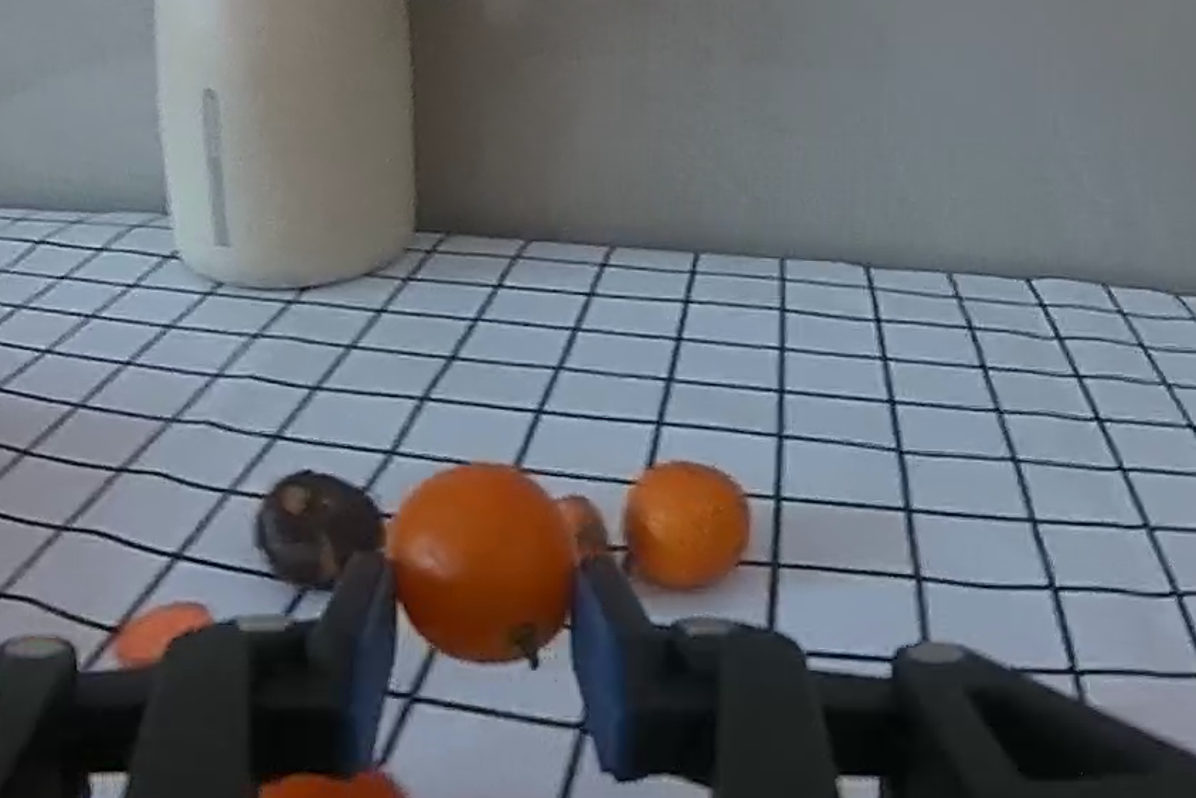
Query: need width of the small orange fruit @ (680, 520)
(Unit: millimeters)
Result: For the small orange fruit @ (680, 520), the width is 37 millimetres.
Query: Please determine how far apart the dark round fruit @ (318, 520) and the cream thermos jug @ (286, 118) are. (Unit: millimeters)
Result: A straight line from the dark round fruit @ (318, 520) to the cream thermos jug @ (286, 118) would be 243 millimetres long.
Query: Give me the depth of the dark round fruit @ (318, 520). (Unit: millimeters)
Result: Along the camera's viewing axis, the dark round fruit @ (318, 520) is 311 millimetres out.
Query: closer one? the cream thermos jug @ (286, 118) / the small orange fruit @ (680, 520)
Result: In this photo, of the cream thermos jug @ (286, 118) and the small orange fruit @ (680, 520), the one closer to the camera is the small orange fruit.
